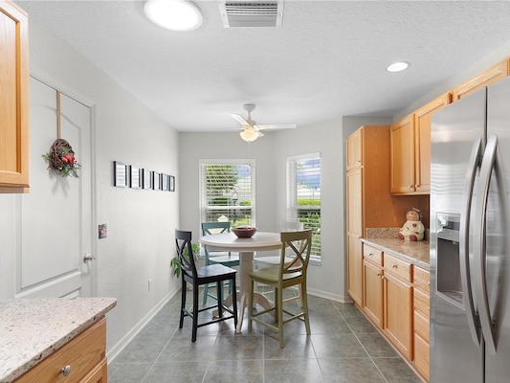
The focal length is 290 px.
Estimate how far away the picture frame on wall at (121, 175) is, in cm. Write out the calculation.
Endpoints: (121, 162), (121, 187)
True span ≈ 23.5 cm
Apparent span = 187 - 162 = 25 px
Depth = focal length × true span / apparent span = 290 × 23.5 / 25 = 272.6 cm
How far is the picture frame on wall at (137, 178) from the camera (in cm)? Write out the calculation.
Endpoints: (136, 166), (135, 188)
True span ≈ 22.8 cm
Apparent span = √((136 - 135)² + (188 - 166)²) = 22 px
Depth = focal length × true span / apparent span = 290 × 22.8 / 22 = 300.5 cm
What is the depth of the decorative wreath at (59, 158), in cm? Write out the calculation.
Endpoints: (57, 138), (77, 177)
True span ≈ 29.1 cm
Apparent span = √((77 - 57)² + (177 - 138)²) = 44 px
Depth = focal length × true span / apparent span = 290 × 29.1 / 44 = 191.8 cm
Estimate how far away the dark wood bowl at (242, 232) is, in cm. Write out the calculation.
Endpoints: (232, 231), (256, 231)
True span ≈ 27.6 cm
Apparent span = 256 - 232 = 24 px
Depth = focal length × true span / apparent span = 290 × 27.6 / 24 = 333.5 cm
